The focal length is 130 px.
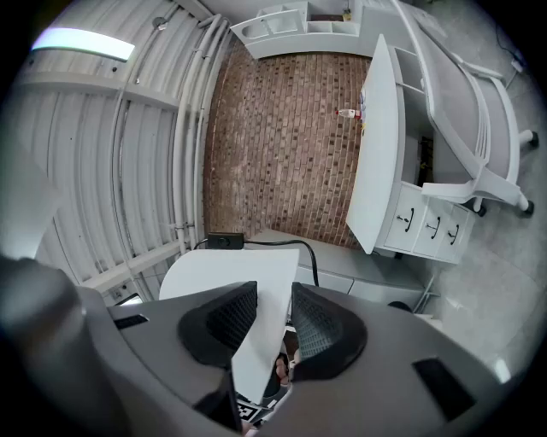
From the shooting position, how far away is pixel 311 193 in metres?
1.208

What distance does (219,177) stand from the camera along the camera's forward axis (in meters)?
1.507

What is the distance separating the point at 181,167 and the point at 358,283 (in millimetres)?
1929

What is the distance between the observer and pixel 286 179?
1.253m

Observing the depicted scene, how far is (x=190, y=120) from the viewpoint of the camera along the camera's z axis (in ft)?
3.755

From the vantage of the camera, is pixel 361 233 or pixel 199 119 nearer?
pixel 361 233

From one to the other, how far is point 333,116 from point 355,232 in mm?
1066

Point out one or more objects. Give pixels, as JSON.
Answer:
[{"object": "shade wall", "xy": [257, 328]}]

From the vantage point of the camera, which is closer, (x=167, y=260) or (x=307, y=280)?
(x=307, y=280)

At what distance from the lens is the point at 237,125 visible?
1272mm

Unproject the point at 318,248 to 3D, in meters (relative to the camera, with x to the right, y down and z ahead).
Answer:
(0.377, 0.258, 1.058)

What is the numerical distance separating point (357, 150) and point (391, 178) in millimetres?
771

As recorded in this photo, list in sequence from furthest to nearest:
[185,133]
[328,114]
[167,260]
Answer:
[167,260]
[185,133]
[328,114]

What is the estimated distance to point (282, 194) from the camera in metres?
1.302

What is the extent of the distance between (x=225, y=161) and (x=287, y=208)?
0.941 metres

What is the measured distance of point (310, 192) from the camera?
120.7 centimetres

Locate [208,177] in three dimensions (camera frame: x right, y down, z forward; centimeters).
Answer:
(-88.0, -54.4, 157.0)

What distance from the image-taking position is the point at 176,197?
4.140 feet
